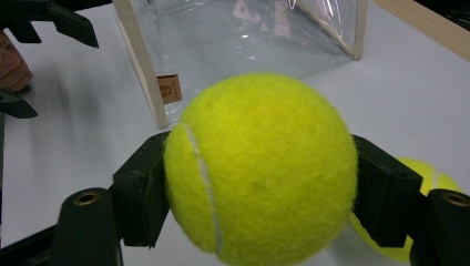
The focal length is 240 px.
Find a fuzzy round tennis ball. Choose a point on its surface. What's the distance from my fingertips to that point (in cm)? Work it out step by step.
Where the fingertips would meet: pixel (253, 146), depth ≈ 11.2 cm
Fuzzy round tennis ball: pixel (262, 155), depth ≈ 6.1 cm
Ahead = object depth - fingertip depth = 6.1 - 11.2 = -5.1 cm
Right of the fingertips ≈ -0.2 cm
Down from the fingertips ≈ -0.1 cm
Total distance = √(ahead² + right² + down²) = √((-5.1)² + (-0.2)² + (-0.1)²) = 5.1 cm
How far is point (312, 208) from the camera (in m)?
0.062
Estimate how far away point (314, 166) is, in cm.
6.2
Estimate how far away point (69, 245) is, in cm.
4.9
